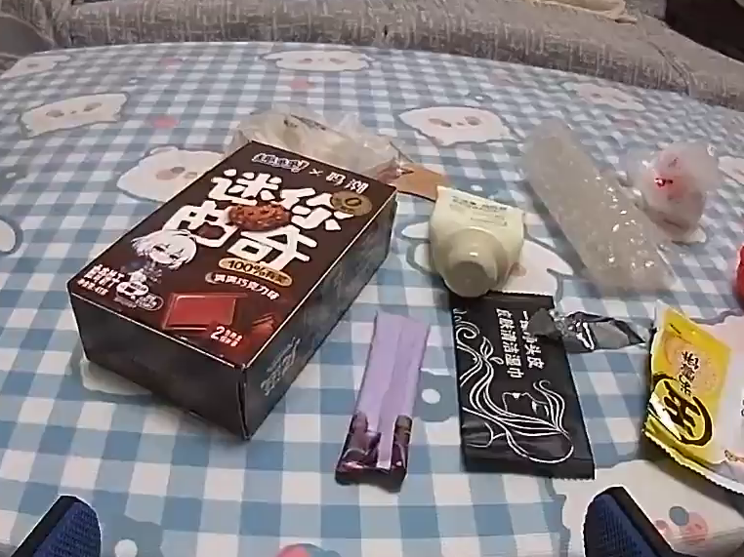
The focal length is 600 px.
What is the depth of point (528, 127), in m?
0.503
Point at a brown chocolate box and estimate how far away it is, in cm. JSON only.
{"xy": [212, 303], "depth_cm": 23.1}
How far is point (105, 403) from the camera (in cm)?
24.8
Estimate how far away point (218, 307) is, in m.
0.229
